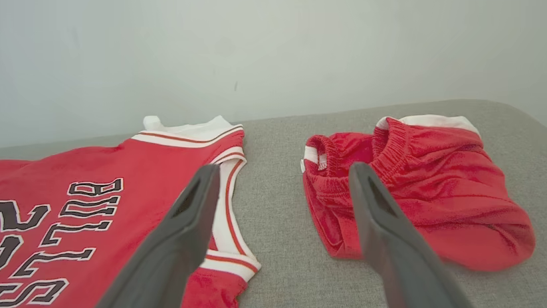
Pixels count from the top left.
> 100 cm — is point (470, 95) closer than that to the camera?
yes
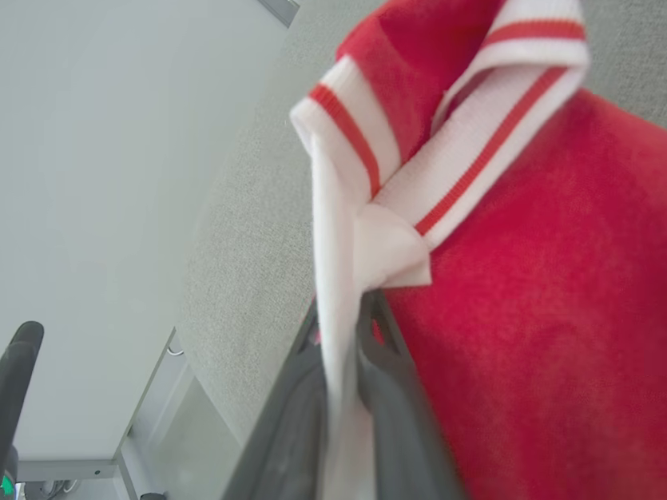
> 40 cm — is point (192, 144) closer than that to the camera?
no
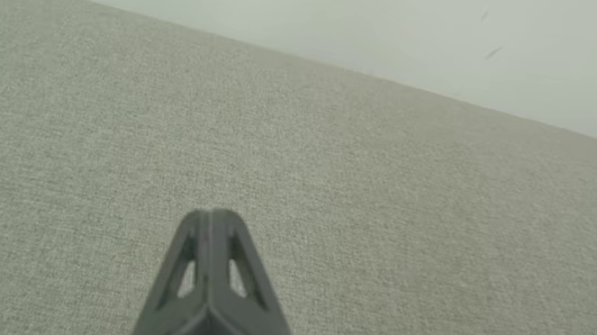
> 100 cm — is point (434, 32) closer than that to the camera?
yes
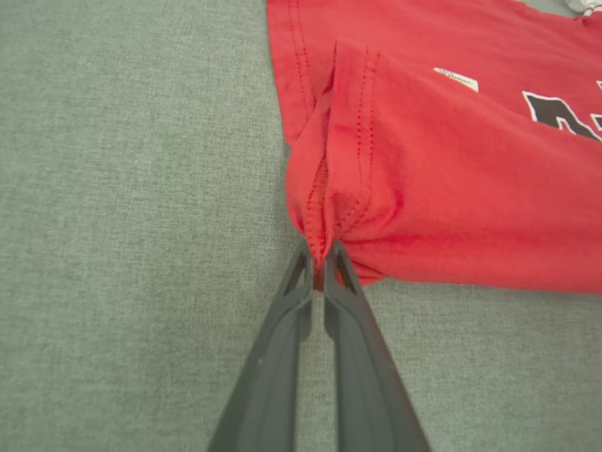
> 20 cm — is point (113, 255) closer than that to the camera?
yes
